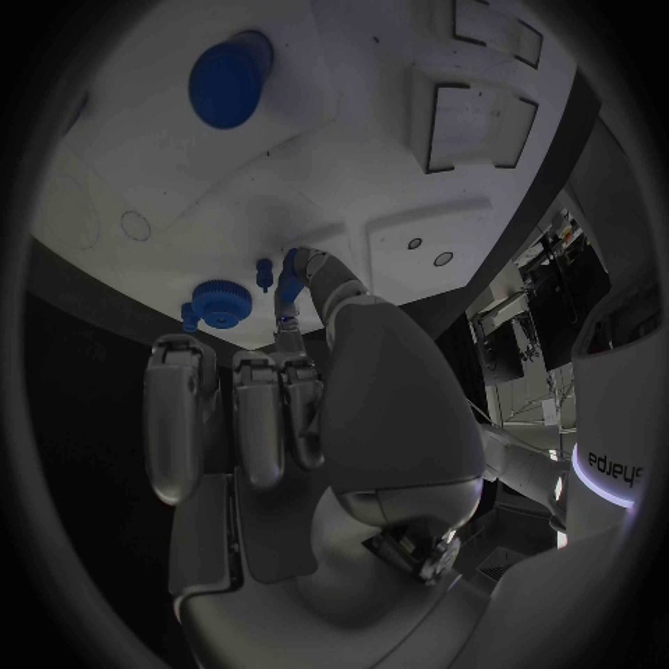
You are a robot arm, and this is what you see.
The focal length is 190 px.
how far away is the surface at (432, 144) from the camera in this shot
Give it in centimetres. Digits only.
6.2
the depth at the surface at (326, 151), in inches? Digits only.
3.1
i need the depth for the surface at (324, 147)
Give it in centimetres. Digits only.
7.6
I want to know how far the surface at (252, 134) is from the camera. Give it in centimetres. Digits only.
6.0
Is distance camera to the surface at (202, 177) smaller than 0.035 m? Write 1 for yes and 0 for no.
0
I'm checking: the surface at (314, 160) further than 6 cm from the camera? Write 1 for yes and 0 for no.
1
